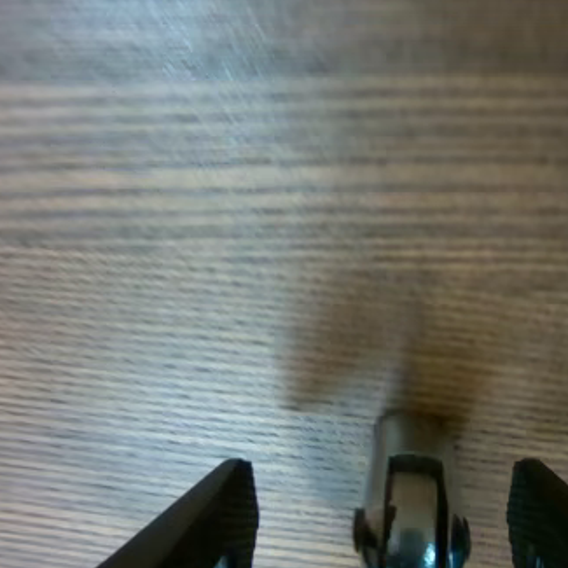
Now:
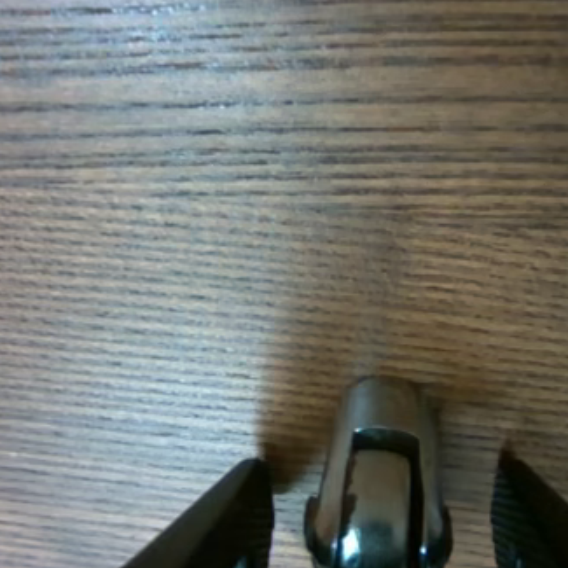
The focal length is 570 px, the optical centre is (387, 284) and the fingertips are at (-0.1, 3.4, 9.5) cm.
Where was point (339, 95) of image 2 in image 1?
[379, 184]
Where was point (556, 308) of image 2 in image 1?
[555, 354]
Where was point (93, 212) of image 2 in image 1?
[173, 273]
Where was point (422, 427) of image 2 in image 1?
[445, 453]
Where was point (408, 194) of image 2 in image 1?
[433, 262]
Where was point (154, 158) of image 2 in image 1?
[225, 231]
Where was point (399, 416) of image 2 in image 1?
[426, 445]
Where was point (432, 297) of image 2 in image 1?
[452, 345]
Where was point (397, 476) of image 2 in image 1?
[427, 493]
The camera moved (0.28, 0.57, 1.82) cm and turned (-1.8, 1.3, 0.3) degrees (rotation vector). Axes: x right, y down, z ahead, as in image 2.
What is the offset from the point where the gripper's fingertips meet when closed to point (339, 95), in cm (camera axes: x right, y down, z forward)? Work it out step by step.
Match in image 1: (379, 184)
Lens distortion: small
With the camera's turn undone = (379, 184) rotated by (1.8, -1.3, -0.3) degrees = (365, 165)
Parallax in y = 165 − 95 = 70 px
Pixels from centre = 165 − 284 = -119 px
Depth = (focal length × move down − pixels from centre × move ahead) ÷ parallax = (570 × 0.57 − (-119) × 1.82) ÷ 70 = (324.9 − (-216.58)) ÷ 70 = 541.48 ÷ 70 = 7.7 cm
Right of the camera = (x − centre x) × depth ÷ focal length = (339 − 387) × 7.7 ÷ 570 = -0.6 cm
Down from the camera = (y − centre y) × depth ÷ focal length = (95 − 284) × 7.7 ÷ 570 = -2.6 cm
From the fingertips = (right, down, depth) − fingertips = (-0.6, -2.6, 7.7) − (-0.1, 3.4, 9.5) = (-0.5, -6.0, -1.8) cm
Between the fingers? no
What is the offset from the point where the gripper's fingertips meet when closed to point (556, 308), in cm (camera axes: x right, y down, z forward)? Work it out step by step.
Match in image 1: (555, 354)
Lens distortion: small
With the camera's turn undone = (555, 354) rotated by (1.8, -1.3, -0.3) degrees = (541, 335)
Parallax in y = 335 − 308 = 27 px
Pixels from centre = 335 − 284 = 51 px
Depth = (focal length × move down − pixels from centre × move ahead) ÷ parallax = (570 × 0.57 − 51 × 1.82) ÷ 27 = (324.9 − 92.82) ÷ 27 = 232.08 ÷ 27 = 8.6 cm
Right of the camera = (x − centre x) × depth ÷ focal length = (556 − 387) × 8.6 ÷ 570 = 2.5 cm
Down from the camera = (y − centre y) × depth ÷ focal length = (308 − 284) × 8.6 ÷ 570 = 0.4 cm
From the fingertips = (right, down, depth) − fingertips = (2.5, 0.4, 8.6) − (-0.1, 3.4, 9.5) = (2.6, -3.0, -0.9) cm
Between the fingers? no
